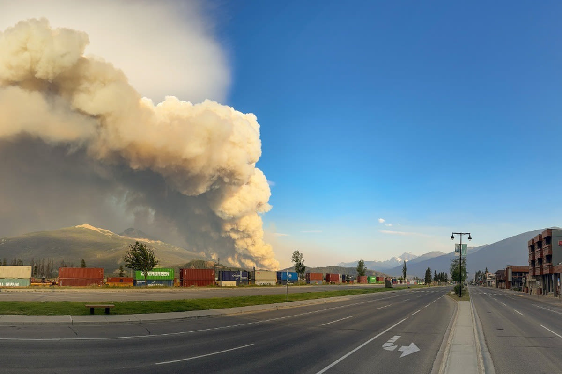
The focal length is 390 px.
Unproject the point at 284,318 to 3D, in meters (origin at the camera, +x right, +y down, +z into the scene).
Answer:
(0.24, 8.02, 23.62)

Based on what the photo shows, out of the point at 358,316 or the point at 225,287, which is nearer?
the point at 358,316

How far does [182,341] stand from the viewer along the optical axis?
14641 mm

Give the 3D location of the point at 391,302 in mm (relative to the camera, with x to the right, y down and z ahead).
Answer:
(11642, 12183, 40688)

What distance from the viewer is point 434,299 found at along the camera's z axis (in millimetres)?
47219

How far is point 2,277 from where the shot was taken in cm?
6519

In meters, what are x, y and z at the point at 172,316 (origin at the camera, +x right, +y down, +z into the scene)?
(-6.00, 7.19, 21.41)

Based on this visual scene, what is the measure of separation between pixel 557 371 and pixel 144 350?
1242cm

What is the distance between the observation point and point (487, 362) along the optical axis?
39.1ft

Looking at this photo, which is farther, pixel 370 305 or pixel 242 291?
pixel 242 291

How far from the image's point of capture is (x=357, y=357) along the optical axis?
1219 centimetres

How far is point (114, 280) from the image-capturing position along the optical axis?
75938 mm

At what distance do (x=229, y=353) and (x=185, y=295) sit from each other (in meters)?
32.0

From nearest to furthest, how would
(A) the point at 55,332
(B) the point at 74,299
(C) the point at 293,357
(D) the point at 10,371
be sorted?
(D) the point at 10,371
(C) the point at 293,357
(A) the point at 55,332
(B) the point at 74,299

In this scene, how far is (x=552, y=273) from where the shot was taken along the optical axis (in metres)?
74.2

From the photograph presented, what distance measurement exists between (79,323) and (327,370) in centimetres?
1296

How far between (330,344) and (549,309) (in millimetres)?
35625

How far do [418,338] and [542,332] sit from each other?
8201mm

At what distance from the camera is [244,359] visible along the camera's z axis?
11.7 meters

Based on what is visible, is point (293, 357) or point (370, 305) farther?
point (370, 305)

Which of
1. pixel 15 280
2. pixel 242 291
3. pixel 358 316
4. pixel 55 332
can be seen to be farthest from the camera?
pixel 15 280

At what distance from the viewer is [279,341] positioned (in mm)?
15203

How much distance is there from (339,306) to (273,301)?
5.90m
